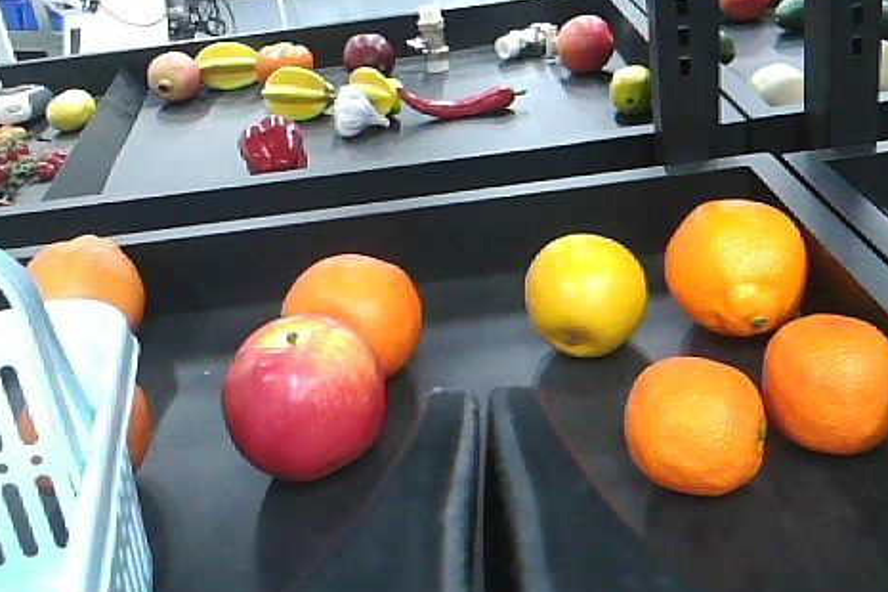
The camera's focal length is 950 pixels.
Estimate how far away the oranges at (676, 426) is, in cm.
48.5
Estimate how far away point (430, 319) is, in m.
0.741
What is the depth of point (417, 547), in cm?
7.9
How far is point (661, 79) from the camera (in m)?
0.778
